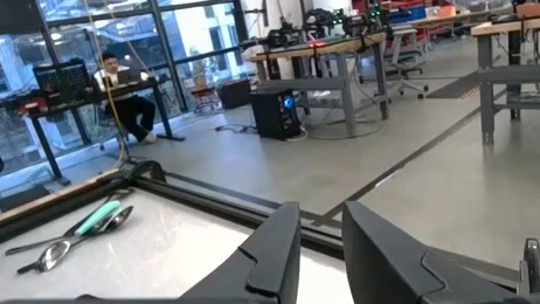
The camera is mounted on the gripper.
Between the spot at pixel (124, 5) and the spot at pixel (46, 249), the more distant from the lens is the spot at pixel (124, 5).
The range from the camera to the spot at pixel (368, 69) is 4.10 m.
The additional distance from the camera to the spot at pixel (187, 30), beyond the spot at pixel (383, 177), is 2.30 m.
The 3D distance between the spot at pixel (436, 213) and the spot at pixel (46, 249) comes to 1.93 m.
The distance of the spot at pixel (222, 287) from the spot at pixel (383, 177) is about 2.66 m.
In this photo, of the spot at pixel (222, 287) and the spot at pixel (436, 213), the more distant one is the spot at pixel (436, 213).
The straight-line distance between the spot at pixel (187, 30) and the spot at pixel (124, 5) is 0.78 m.
